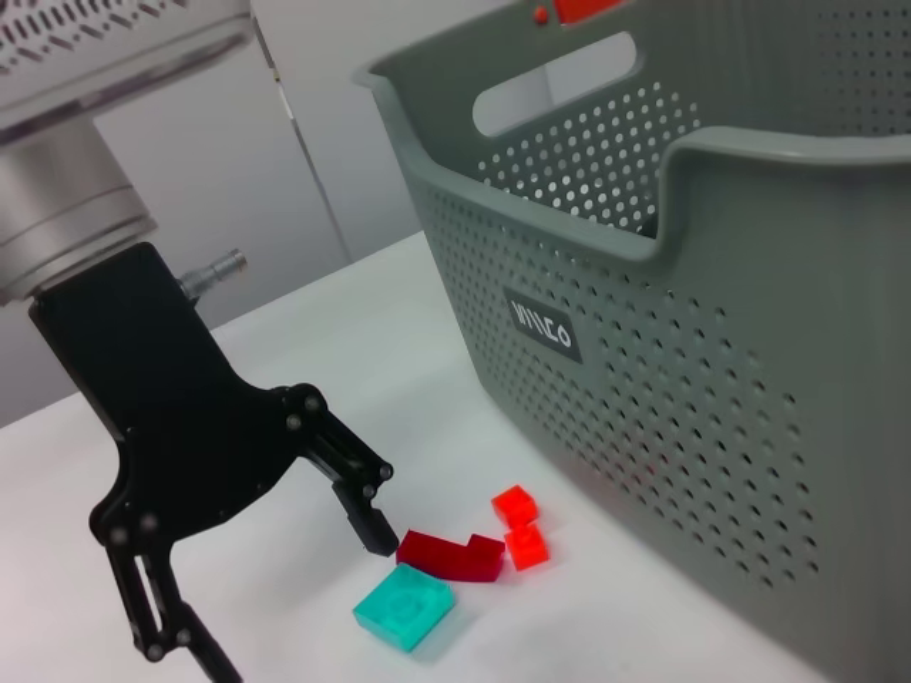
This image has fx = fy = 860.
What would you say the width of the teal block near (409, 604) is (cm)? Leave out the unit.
3.3

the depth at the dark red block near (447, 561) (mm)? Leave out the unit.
383

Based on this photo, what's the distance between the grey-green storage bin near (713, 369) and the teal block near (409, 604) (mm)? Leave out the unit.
182

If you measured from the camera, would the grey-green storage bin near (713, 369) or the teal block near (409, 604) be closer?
grey-green storage bin

